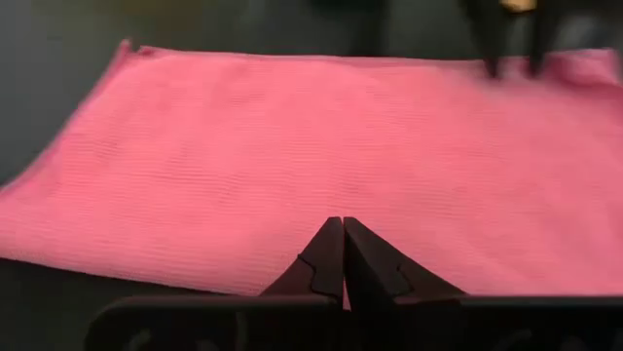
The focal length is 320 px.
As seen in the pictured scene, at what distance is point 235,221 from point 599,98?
0.20 m

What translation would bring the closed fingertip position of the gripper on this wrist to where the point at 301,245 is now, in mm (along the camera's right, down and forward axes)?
(-16, 9, 23)

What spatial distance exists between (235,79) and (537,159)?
0.557 feet

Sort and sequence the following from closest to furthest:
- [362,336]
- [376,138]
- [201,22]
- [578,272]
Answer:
[362,336]
[578,272]
[376,138]
[201,22]

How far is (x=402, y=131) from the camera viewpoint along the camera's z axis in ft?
0.54

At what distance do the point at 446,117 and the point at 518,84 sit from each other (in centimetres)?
5.1

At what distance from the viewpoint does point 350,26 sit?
0.23m

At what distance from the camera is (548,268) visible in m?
0.12

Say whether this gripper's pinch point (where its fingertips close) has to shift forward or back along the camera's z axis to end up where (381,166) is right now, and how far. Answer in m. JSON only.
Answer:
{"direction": "forward", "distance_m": 0.043}

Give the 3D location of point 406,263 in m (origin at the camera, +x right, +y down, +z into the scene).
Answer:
(0.021, 0.019, 0.071)

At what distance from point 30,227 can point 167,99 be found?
0.09 m

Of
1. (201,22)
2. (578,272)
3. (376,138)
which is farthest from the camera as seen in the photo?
(201,22)

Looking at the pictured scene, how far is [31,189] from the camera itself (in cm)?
15.3

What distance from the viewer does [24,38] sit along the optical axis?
23.4cm

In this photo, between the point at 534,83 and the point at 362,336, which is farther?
the point at 534,83

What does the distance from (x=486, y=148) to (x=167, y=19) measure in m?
0.24

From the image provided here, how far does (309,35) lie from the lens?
8.76 inches

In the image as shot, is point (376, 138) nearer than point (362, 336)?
No

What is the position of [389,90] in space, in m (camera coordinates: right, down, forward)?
(0.043, -0.051, 0.181)

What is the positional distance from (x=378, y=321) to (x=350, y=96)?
0.14 meters

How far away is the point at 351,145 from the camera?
161 millimetres

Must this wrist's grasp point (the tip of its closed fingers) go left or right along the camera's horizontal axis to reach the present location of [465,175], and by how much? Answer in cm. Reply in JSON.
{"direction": "right", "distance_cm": 6.1}

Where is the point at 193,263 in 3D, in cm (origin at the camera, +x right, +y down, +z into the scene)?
(-5.0, 3.5, 13.0)

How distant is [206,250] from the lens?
133 mm

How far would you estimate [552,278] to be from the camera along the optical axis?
0.393 feet

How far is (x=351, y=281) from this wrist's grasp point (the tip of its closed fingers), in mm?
24

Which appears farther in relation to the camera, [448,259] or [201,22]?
[201,22]
